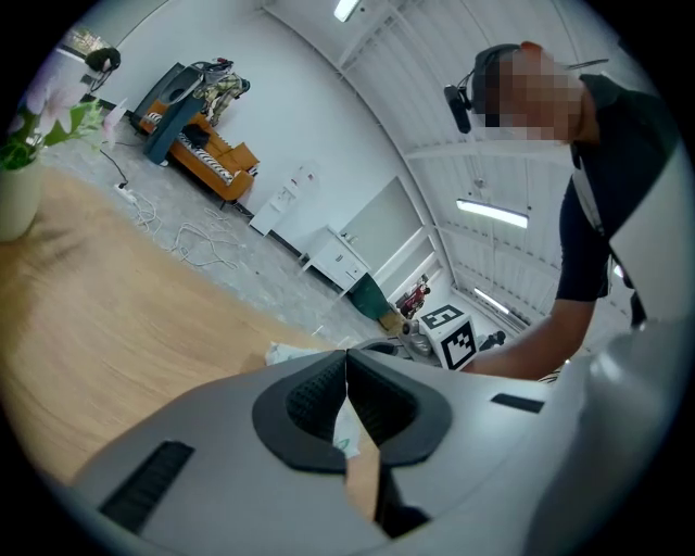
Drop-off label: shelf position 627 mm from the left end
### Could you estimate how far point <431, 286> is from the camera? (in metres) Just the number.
4.42

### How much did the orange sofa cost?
Can't tell from the photo.

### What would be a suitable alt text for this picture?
A fisheye view past a gripper's dark jaws shows a wooden table, a person in a dark top and a white-walled room.

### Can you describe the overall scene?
A tilted fisheye view looks over a grey gripper with dark jaws beside a wooden tabletop. A person in a dark short-sleeved top is on the right, near a cube with black-and-white square markers. Behind them is a white-walled room with an orange sofa, white furniture, cords on the grey floor and bright ceiling lights.

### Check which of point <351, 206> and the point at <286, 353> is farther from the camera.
point <351, 206>

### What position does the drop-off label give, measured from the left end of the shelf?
The label gives a position of 627 mm.

